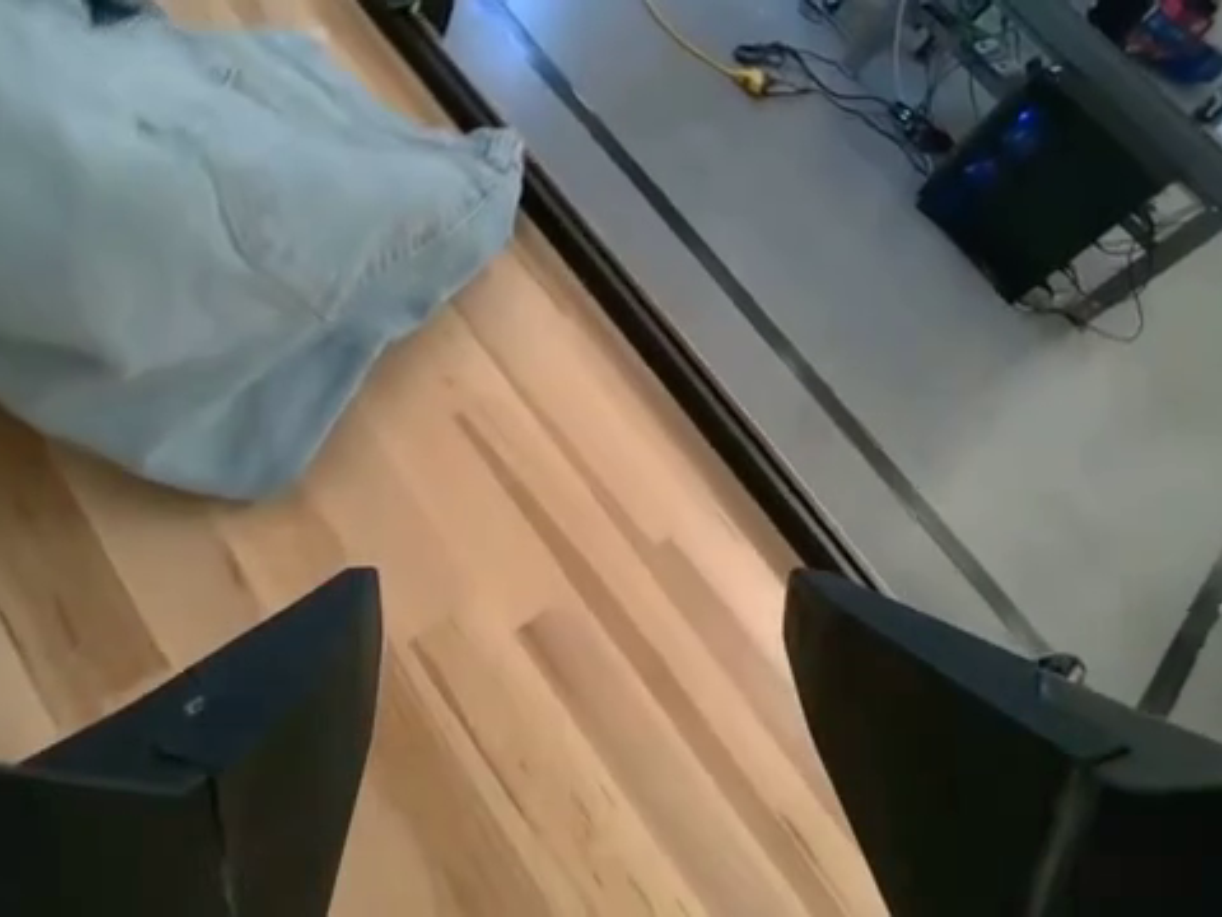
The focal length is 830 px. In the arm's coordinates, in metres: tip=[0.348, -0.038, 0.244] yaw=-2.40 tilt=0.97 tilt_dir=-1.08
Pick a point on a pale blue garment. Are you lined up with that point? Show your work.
Pale blue garment: pixel (131, 230)
Spot straight below the gripper: (318, 851)
Offset right in the picture ≈ -0.105 m
Offset up in the picture ≈ 0.178 m
Picture right, in the arm's axes = (cos(yaw), sin(yaw)) = (cos(-2.40), sin(-2.40)) = (-0.737, -0.675)
Picture up, in the arm's axes = (-sin(yaw), cos(yaw)) = (0.675, -0.737)
Move = offset right * picture right + offset up * picture up = -0.105 * (-0.737, -0.675) + 0.178 * (0.675, -0.737) = (0.198, -0.060) m
Target = tip + move = (0.348, -0.038) + (0.198, -0.060) = (0.546, -0.098) m
Length of the move = sqrt(0.198^2 + (-0.060)^2) = 0.207 m
Lined up (within 0.02 m)? 0.207 >= 0.02, so no
